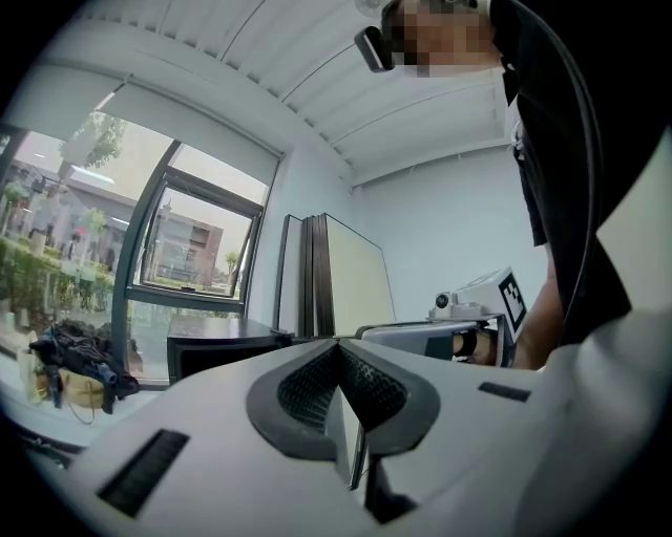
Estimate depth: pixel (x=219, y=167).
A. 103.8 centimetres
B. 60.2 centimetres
A
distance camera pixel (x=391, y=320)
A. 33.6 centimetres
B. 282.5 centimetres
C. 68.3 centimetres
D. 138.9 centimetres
D
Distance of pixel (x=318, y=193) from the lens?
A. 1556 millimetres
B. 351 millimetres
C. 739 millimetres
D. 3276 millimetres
A
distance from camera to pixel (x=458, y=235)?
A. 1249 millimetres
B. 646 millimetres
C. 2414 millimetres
A
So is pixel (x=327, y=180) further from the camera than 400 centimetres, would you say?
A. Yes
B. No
B
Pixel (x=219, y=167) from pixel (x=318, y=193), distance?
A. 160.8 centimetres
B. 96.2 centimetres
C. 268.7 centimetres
B
